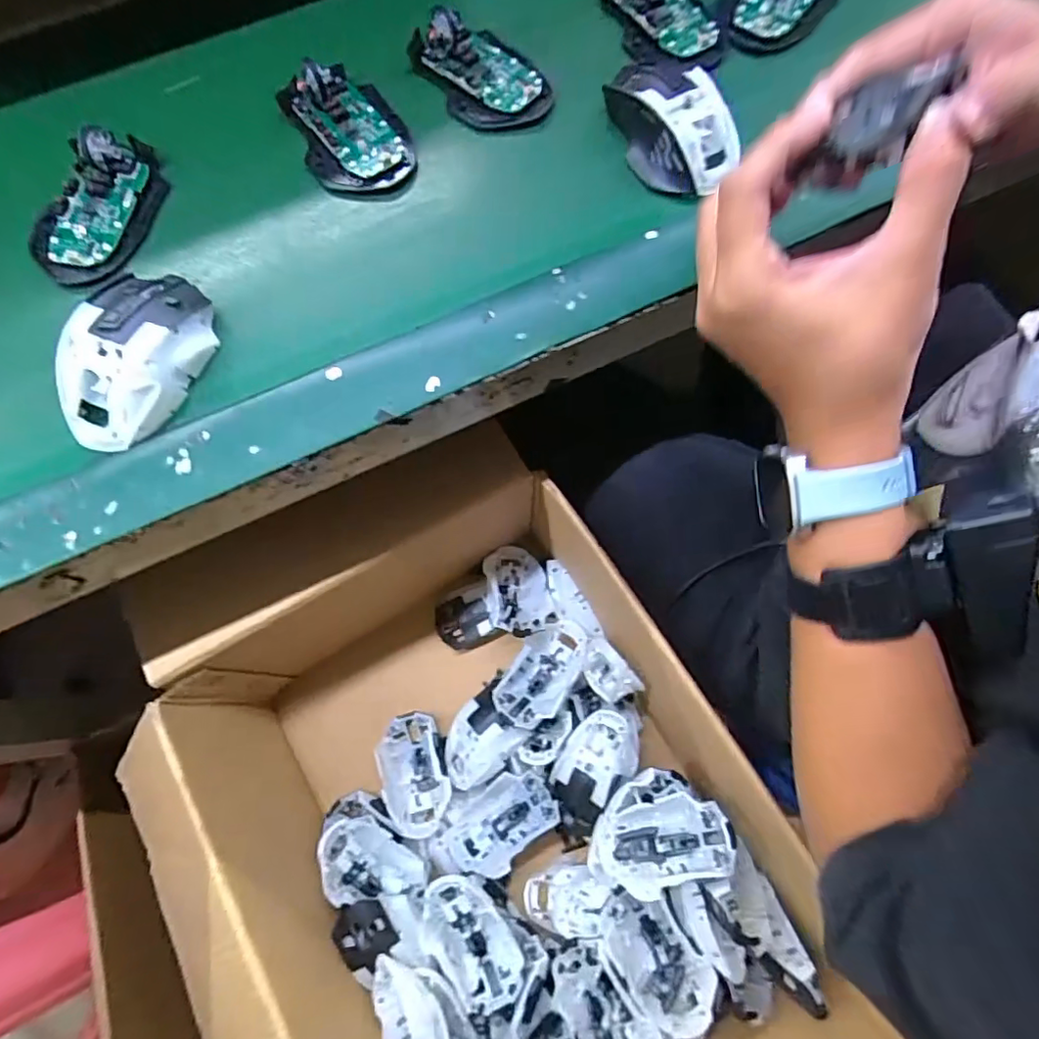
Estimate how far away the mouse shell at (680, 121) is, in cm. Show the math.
Edge pixels: (611, 122), (735, 122)
Physical size: about 8.7 cm
Size in pixels = 735 - 611 = 124 px
Focal length: about 570 px
Distance from the camera = focal length * physical size / size in pixels = 570 * 8.7 / 124 = 40.0 cm
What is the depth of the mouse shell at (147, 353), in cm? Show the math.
Edge pixels: (128, 275), (128, 450)
Physical size: about 10.7 cm
Size in pixels = 450 - 275 = 175 px
Distance from the camera = focal length * physical size / size in pixels = 570 * 10.7 / 175 = 34.9 cm
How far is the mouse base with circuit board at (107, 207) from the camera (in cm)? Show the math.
Edge pixels: (133, 135), (67, 288)
Physical size: about 11.3 cm
Size in pixels = sqrt((133 - 67)^2 + (288 - 135)^2) = 167 px
Distance from the camera = focal length * physical size / size in pixels = 570 * 11.3 / 167 = 38.6 cm
